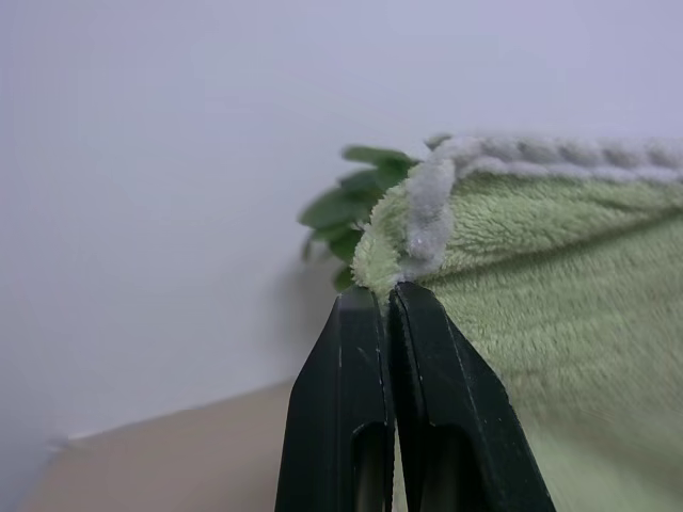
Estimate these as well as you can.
[INFO] measured depth of pixel x=430, y=188: 3.3 inches
[INFO] depth reading for pixel x=665, y=365: 4.0 inches
[INFO] measured depth of pixel x=602, y=457: 4.3 inches
[INFO] closer to camera (pixel x=589, y=289 vs pixel x=335, y=281): pixel x=589, y=289
[INFO] dist pixel x=430, y=188 to pixel x=335, y=281: 12.3 inches
[INFO] pixel x=661, y=372 depth (from camera): 4.0 inches
[INFO] depth at pixel x=457, y=144: 3.4 inches
[INFO] Euclidean pixel x=589, y=289–pixel x=665, y=365: 1.1 inches
